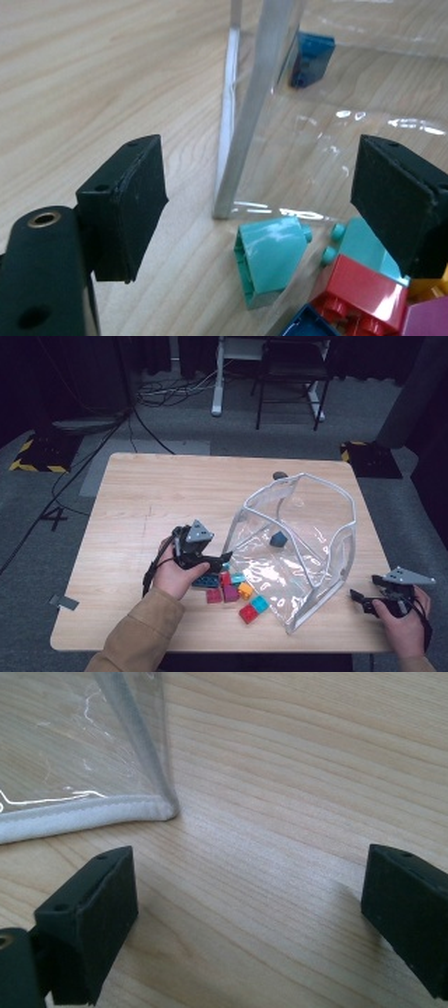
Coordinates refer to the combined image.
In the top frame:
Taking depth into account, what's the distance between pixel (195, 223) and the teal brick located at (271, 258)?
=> ~5.7 centimetres
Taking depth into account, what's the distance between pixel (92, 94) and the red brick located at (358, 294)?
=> ~21.6 centimetres
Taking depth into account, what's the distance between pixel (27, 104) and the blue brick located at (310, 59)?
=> ~20.7 centimetres
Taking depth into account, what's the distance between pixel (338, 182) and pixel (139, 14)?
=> ~24.8 centimetres
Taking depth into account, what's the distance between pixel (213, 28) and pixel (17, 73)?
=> ~16.9 centimetres
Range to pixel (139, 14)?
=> ~30.1 centimetres
